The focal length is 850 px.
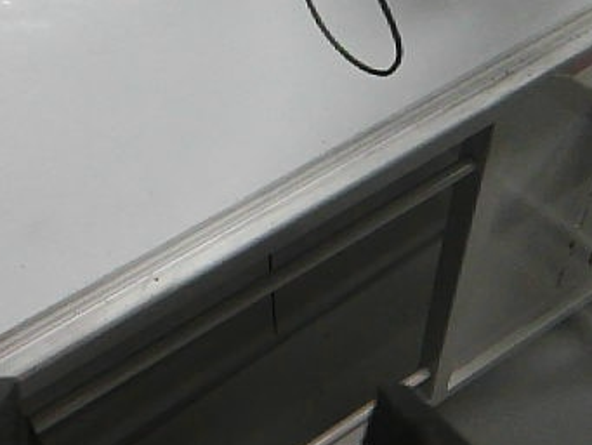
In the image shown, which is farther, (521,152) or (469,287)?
(469,287)

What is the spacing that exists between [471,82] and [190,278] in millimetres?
155

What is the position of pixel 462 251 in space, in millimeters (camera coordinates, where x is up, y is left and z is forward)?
(-18, -108, 579)

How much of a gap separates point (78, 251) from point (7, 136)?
0.051m

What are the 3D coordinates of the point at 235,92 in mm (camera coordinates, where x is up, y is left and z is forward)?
(51, 24, 336)

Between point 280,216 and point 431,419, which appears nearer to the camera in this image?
point 431,419

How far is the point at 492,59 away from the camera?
0.394 meters

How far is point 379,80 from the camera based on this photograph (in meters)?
0.367

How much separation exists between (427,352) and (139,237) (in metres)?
0.427

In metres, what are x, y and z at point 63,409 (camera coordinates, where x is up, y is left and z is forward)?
(-0.095, 0.118, 0.427)

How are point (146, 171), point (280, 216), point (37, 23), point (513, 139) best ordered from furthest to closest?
point (513, 139)
point (280, 216)
point (146, 171)
point (37, 23)

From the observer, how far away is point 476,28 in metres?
0.385

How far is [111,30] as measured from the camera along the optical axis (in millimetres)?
308

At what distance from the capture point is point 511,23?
0.393m

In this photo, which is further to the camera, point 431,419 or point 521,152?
point 521,152

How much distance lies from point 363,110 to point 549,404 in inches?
37.68

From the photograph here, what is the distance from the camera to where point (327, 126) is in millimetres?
360

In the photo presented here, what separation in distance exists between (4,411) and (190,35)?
24.4 centimetres

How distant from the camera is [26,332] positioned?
0.314m

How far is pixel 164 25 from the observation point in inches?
12.47

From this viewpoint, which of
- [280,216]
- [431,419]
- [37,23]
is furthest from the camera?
[280,216]

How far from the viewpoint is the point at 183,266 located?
337 millimetres

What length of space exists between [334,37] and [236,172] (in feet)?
0.225
